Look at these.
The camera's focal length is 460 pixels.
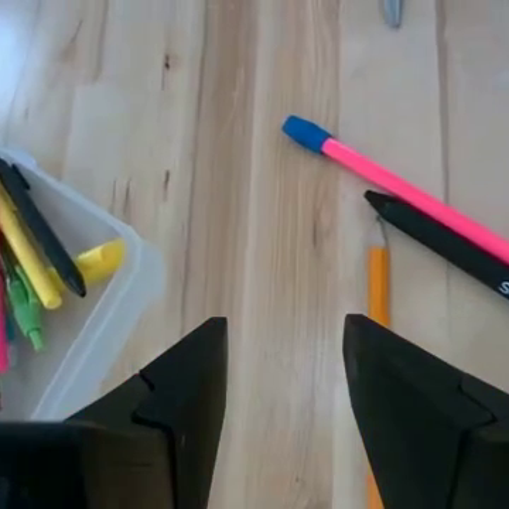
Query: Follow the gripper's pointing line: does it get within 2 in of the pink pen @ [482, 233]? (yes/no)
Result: no
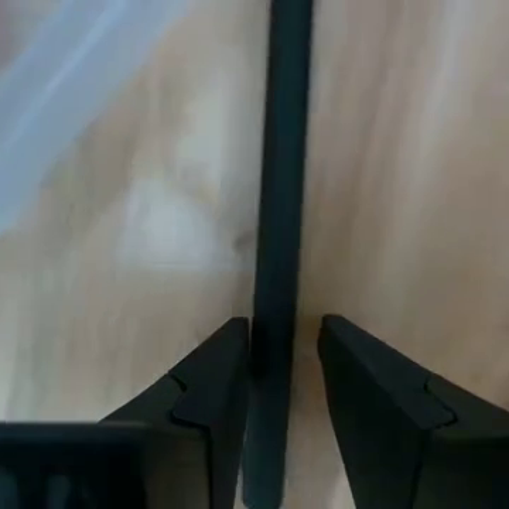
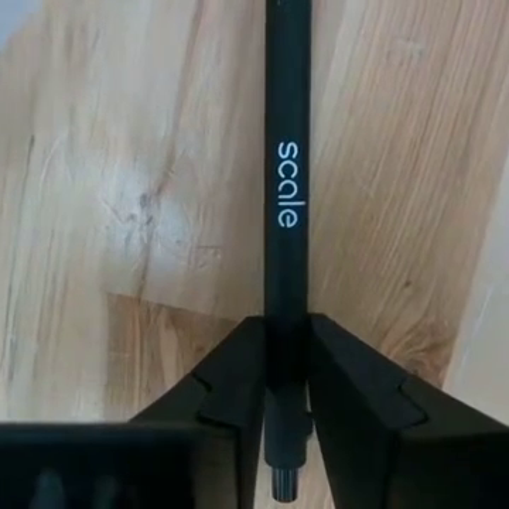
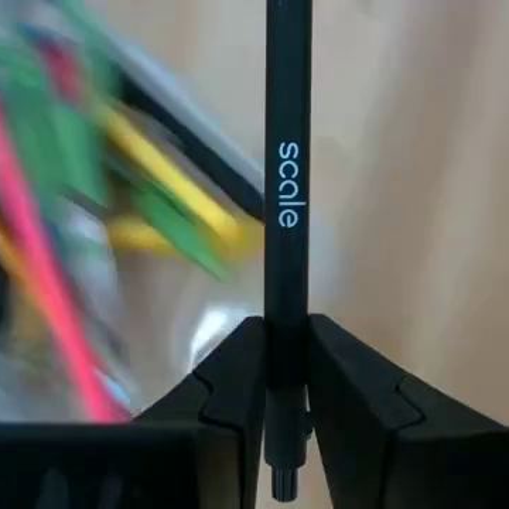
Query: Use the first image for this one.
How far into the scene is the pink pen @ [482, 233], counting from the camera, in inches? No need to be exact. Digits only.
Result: 7
